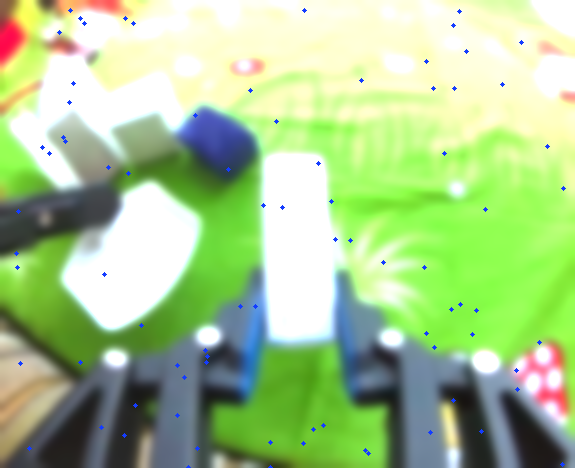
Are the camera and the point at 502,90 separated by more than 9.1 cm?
yes
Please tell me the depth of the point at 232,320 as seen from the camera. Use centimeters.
9.1
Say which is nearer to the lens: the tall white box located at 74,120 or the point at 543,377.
point at 543,377
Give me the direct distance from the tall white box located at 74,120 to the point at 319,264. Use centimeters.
16.5
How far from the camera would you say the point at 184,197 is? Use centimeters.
19.0
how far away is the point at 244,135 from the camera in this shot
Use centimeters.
17.2
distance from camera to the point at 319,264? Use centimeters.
11.0
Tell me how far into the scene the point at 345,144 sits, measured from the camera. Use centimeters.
19.1
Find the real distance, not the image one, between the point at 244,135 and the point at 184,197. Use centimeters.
5.4
